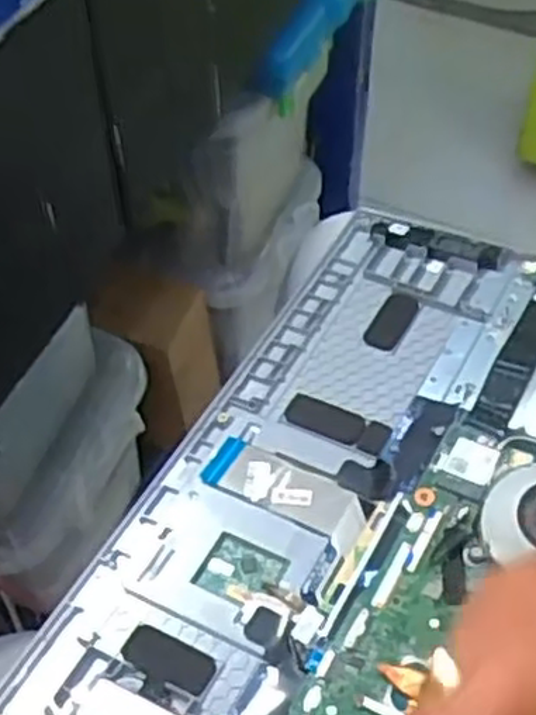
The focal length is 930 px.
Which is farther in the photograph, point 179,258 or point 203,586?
point 179,258

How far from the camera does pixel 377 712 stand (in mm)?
350

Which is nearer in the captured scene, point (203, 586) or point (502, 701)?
point (502, 701)

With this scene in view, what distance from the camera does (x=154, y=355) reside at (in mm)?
878

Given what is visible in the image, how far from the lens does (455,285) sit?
20.26 inches

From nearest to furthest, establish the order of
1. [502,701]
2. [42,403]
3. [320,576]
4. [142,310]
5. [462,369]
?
[502,701] < [320,576] < [462,369] < [42,403] < [142,310]

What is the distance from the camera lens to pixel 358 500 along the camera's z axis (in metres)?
0.423

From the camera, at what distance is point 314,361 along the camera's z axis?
1.588 ft

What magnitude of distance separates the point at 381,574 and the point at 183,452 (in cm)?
11.6

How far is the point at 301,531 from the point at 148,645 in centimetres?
8.4

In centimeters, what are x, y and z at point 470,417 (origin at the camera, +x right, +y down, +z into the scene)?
(9.9, 3.0, 44.6)

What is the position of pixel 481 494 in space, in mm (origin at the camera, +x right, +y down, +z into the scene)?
(98, 63, 414)

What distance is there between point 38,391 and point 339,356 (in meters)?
0.364

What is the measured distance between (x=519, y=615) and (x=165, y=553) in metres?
0.212

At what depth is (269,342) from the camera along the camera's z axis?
494 mm

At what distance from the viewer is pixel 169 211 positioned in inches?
35.06

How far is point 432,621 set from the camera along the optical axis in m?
0.376

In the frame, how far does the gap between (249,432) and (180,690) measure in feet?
0.437

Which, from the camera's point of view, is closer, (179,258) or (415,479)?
(415,479)

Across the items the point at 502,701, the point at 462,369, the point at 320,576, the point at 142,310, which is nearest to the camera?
the point at 502,701

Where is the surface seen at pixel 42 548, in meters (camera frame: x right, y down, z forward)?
(-0.180, 0.155, 0.745)

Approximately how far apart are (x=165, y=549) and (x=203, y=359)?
0.499m

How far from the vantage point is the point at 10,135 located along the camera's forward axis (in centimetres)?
49.9
